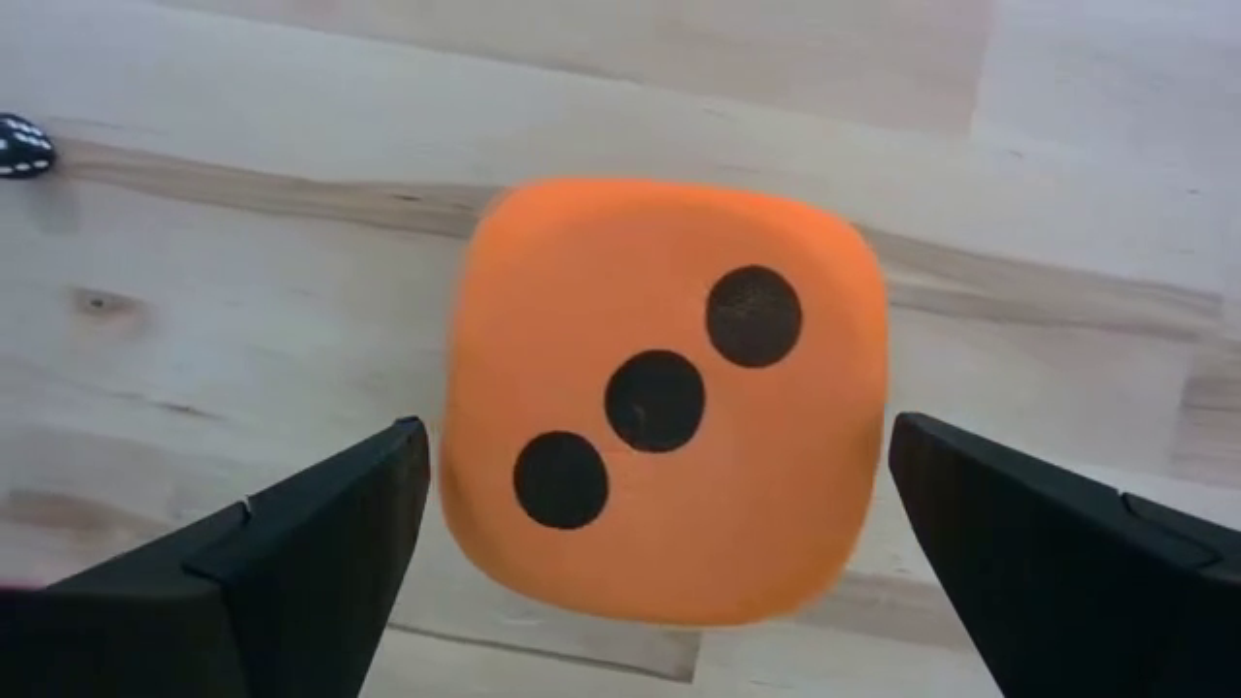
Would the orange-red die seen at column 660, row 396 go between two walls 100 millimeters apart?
Yes

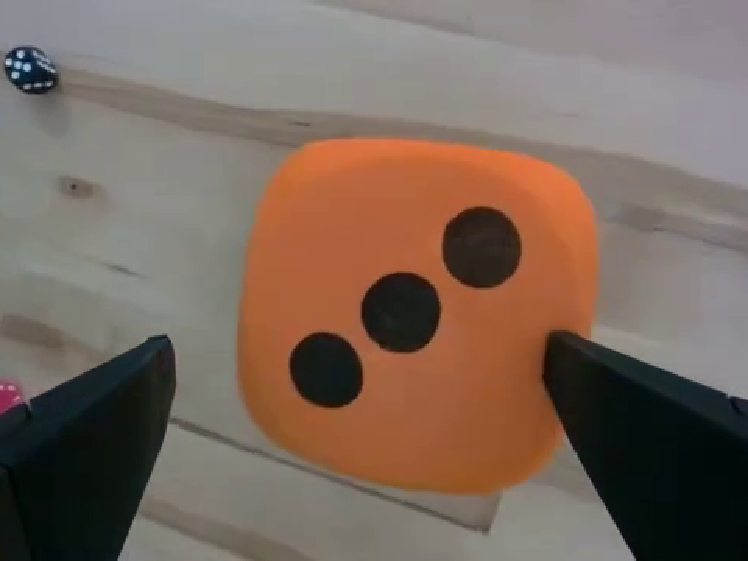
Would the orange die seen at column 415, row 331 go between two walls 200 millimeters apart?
Yes

